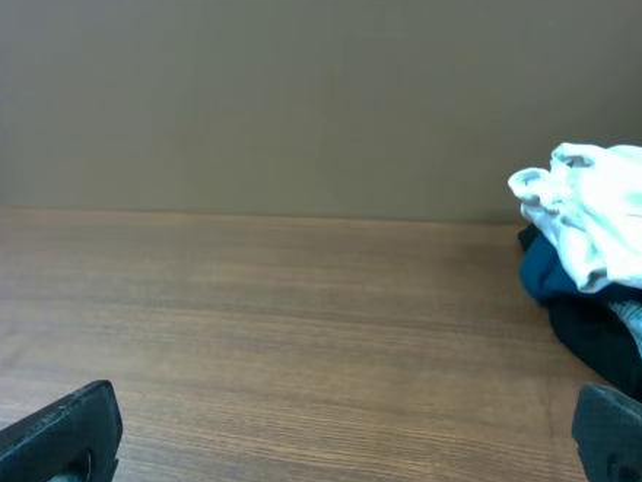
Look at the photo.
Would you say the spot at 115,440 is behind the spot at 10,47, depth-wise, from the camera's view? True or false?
false

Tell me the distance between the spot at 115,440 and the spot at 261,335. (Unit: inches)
13.1

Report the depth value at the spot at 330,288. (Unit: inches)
19.2

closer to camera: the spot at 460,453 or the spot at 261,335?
spot at 460,453

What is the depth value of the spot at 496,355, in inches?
14.8

